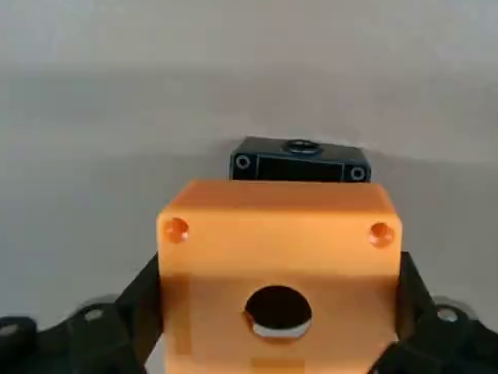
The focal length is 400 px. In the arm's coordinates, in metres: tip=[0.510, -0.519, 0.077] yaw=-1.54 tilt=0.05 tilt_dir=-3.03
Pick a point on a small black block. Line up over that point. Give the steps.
Small black block: at (300, 160)
Spot straight below the gripper: (285, 261)
Offset right in the image ≈ 0.005 m
Offset up in the image ≈ 0.028 m
Image right, in the arm's axes = (cos(yaw), sin(yaw)) = (cos(-1.54), sin(-1.54)) = (0.031, -1.000)
Image up, in the arm's axes = (-sin(yaw), cos(yaw)) = (1.000, 0.031)
Move = offset right × image right + offset up × image up = 0.005 × (0.031, -1.000) + 0.028 × (1.000, 0.031) = (0.028, -0.004) m
Goal = tip + move = (0.510, -0.519) + (0.028, -0.004) = (0.538, -0.523) m
Length of the move = √(0.028² + (-0.004)²) = 0.028 m
Lined up to begin with (within 0.02 m)? 0.028 ≥ 0.02, so no
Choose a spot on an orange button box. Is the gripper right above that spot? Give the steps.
Orange button box: at (279, 266)
Spot straight below the gripper: (285, 261)
Offset right in the image ≈ 0.000 m
Offset up in the image ≈ 0.012 m
Image right, in the arm's axes = (cos(yaw), sin(yaw)) = (cos(-1.54), sin(-1.54)) = (0.031, -1.000)
Image up, in the arm's axes = (-sin(yaw), cos(yaw)) = (1.000, 0.031)
Move = offset right × image right + offset up × image up = 0.000 × (0.031, -1.000) + 0.012 × (1.000, 0.031) = (0.012, 0.000) m
Goal = tip + move = (0.510, -0.519) + (0.012, 0.000) = (0.522, -0.519) m
Length of the move = √(0.012² + 0.000²) = 0.012 m
Lined up (within 0.02 m)? 0.012 < 0.02, so yes
